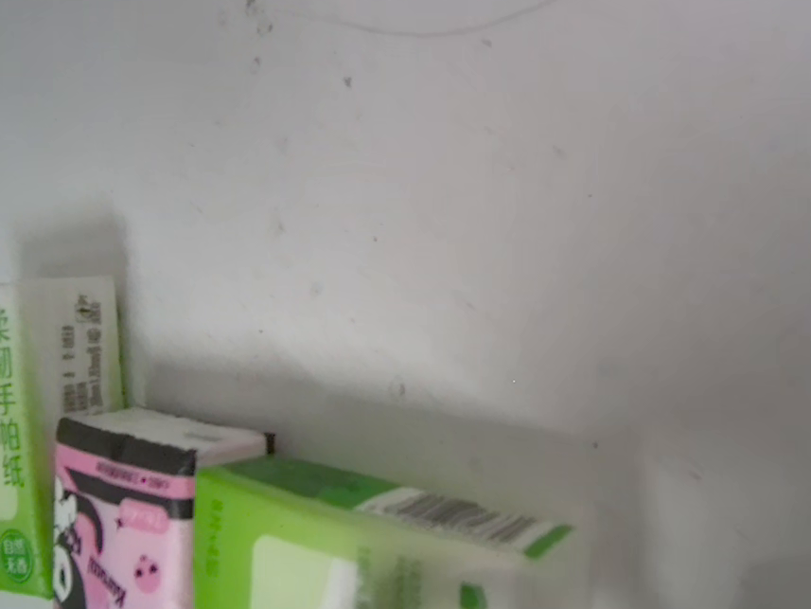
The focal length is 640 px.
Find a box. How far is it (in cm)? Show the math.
Position in the image: (13, 348)
Edges: (8, 284), (43, 597)
Apparent size = √((43 - 8)² + (597 - 284)²) = 315 px
Physical size ≈ 7.0 cm
Distance = focal length · physical size / apparent size = 640 · 7.0 / 315 = 14.2 cm
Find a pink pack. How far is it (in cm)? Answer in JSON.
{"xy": [132, 455], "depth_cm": 13.1}
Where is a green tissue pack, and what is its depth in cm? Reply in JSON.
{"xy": [435, 593], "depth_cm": 9.6}
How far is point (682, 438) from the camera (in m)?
0.10
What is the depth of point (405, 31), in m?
0.12
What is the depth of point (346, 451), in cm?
13.6
